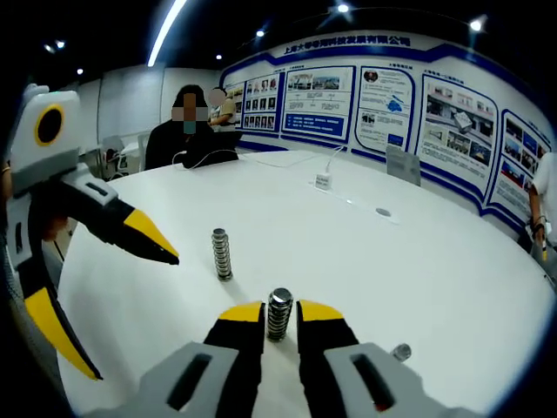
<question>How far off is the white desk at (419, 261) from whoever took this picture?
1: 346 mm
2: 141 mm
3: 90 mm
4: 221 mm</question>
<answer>4</answer>
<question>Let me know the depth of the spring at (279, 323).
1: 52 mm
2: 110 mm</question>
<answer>2</answer>
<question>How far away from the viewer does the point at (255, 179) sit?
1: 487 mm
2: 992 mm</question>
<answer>1</answer>
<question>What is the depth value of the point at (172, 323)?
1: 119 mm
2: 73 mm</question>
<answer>1</answer>
